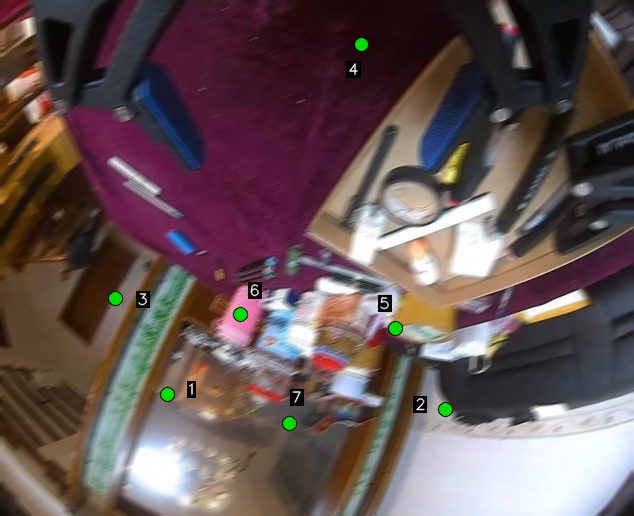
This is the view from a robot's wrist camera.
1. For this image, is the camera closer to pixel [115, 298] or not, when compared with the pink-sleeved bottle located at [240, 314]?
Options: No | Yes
No
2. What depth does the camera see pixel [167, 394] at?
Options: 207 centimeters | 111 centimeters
111 centimeters
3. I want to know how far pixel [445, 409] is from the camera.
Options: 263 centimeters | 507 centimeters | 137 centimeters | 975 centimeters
137 centimeters
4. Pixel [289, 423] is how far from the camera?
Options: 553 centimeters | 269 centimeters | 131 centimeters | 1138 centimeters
131 centimeters
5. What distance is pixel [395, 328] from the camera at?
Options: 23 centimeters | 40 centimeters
40 centimeters
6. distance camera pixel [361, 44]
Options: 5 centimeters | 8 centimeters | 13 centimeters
13 centimeters
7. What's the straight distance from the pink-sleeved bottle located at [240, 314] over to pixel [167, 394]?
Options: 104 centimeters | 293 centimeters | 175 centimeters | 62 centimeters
104 centimeters
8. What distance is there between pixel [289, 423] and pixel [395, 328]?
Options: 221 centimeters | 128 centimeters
128 centimeters
